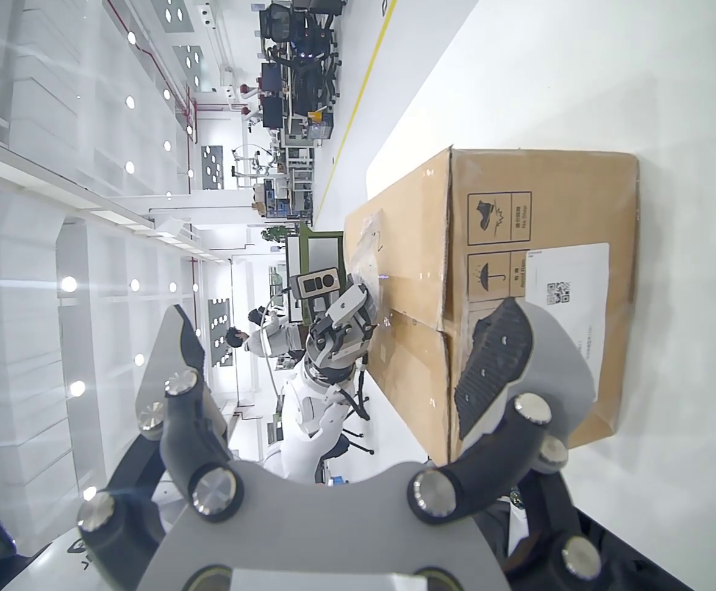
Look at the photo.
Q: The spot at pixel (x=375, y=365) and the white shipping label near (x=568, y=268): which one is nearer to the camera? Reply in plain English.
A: Between the spot at pixel (x=375, y=365) and the white shipping label near (x=568, y=268), the one that comes first in depth is the white shipping label near (x=568, y=268).
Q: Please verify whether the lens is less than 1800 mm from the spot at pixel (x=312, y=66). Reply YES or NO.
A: NO
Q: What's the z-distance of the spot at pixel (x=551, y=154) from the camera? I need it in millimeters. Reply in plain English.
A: In camera coordinates, the spot at pixel (x=551, y=154) has a depth of 197 mm.
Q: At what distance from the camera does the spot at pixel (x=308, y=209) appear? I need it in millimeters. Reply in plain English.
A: Looking through the camera, the spot at pixel (x=308, y=209) is about 5924 mm away.
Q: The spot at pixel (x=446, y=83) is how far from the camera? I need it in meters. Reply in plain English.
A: The distance from the camera to the spot at pixel (x=446, y=83) is 0.467 m.
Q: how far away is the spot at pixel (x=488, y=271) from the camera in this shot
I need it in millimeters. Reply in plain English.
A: In this image, the depth of the spot at pixel (x=488, y=271) is roughly 202 mm.
